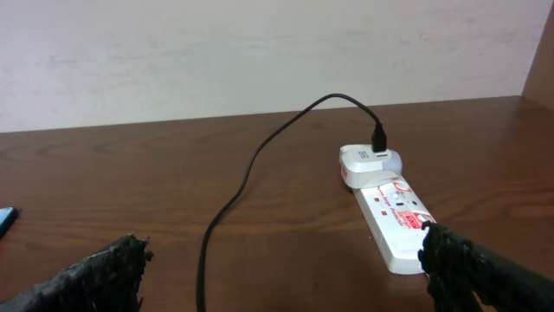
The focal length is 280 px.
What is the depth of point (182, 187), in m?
0.411
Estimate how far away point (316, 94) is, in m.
0.606
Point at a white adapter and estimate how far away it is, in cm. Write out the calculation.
Pixel: (395, 211)
Edge pixels: (366, 218), (414, 193)
Size in pixels = sqrt((414 - 366)^2 + (218 - 193)^2) = 54 px
Physical size: about 6.3 cm
Depth = focal length * physical size / size in pixels = 280 * 6.3 / 54 = 32.7 cm
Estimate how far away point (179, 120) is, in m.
0.624
